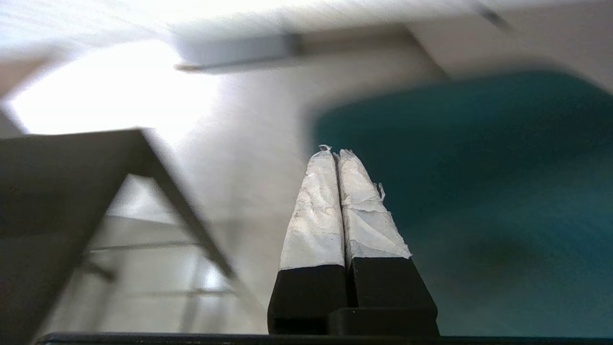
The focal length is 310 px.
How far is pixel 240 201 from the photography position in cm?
120.3

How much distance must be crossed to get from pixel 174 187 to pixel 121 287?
1.796 ft

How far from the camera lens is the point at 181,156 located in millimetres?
1418

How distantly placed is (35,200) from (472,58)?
52.77 inches

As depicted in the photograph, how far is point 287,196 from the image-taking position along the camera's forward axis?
119.6 centimetres

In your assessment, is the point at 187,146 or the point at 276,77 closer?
the point at 187,146

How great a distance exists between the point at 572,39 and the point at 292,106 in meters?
1.128

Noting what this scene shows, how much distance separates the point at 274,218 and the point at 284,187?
156mm

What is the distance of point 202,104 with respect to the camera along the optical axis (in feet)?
5.521

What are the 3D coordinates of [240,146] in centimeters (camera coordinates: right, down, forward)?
(-30.6, -14.6, 143.5)

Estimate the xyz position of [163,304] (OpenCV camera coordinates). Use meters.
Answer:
(-0.430, 0.376, 0.928)

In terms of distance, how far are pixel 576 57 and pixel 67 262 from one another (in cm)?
106.9

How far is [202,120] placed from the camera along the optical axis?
1.593 meters

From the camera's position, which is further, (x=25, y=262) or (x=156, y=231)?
(x=156, y=231)

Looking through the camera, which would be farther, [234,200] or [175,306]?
[234,200]

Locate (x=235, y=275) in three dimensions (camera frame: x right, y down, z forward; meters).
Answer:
(-0.226, 0.304, 0.978)

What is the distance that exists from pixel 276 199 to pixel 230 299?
15.93 inches

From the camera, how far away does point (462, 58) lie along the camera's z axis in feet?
4.061

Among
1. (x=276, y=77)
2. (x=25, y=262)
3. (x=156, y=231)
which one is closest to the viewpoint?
(x=25, y=262)

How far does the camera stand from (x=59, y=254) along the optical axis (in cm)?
37.9

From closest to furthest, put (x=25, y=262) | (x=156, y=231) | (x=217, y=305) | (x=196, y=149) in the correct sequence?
(x=25, y=262), (x=217, y=305), (x=156, y=231), (x=196, y=149)

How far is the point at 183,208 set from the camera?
2.309 feet

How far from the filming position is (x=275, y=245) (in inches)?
40.93
